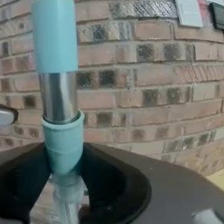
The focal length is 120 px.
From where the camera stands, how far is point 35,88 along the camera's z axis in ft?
0.962

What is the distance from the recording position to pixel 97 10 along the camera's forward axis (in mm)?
243

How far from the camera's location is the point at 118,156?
80 mm

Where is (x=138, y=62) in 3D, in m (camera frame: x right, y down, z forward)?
(0.078, -0.131, 0.313)

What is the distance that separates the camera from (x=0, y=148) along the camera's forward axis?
36.5cm

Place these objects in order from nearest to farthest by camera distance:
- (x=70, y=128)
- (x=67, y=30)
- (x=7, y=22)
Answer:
(x=67, y=30) < (x=70, y=128) < (x=7, y=22)

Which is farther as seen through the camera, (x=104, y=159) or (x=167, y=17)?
(x=167, y=17)

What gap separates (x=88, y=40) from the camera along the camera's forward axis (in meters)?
0.270

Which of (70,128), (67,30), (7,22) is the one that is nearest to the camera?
(67,30)

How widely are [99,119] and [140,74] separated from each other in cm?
17.5

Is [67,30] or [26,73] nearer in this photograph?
[67,30]

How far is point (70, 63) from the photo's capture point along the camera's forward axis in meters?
0.059

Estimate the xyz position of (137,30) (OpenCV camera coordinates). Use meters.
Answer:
(0.084, -0.210, 0.281)

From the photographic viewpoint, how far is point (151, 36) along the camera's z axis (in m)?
0.293

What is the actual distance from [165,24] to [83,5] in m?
0.237

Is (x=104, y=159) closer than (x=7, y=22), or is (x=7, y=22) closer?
(x=104, y=159)

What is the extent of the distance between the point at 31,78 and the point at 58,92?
1.026ft

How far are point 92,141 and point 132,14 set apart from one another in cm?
39.6

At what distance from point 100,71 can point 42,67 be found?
0.878 ft

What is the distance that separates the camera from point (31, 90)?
11.60 inches

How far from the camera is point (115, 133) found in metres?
0.385

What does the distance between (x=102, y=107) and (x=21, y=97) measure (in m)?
0.264

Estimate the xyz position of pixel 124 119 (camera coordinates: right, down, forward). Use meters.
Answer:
(0.038, 0.024, 0.371)
